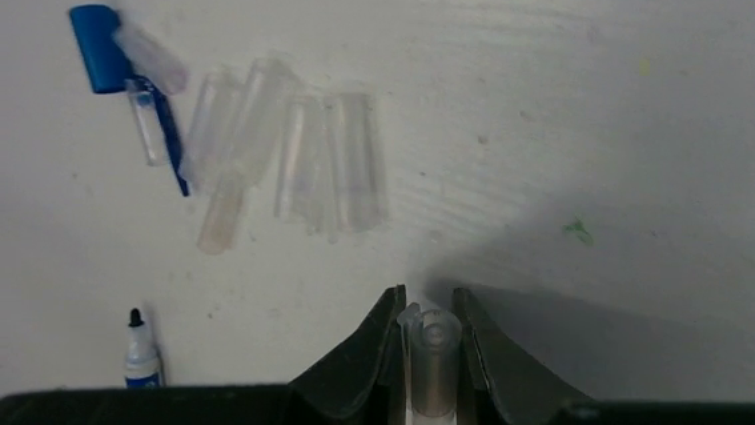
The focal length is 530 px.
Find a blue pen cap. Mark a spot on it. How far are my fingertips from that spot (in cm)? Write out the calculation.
Where the fingertips would meet: pixel (431, 275), depth ~ 14.9 cm
Blue pen cap: pixel (96, 23), depth ~ 19.2 cm
Forward = object depth - fingertip depth = 19.2 - 14.9 = 4.3 cm
Right of the fingertips ~ -12.5 cm
Down from the fingertips ~ -8.8 cm
Straight-line distance = sqrt(forward**2 + right**2 + down**2) = sqrt(4.3**2 + (-12.5)**2 + (-8.8)**2) = 15.9 cm
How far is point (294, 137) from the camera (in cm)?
17.0
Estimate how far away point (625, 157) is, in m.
0.12
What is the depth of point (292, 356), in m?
0.20
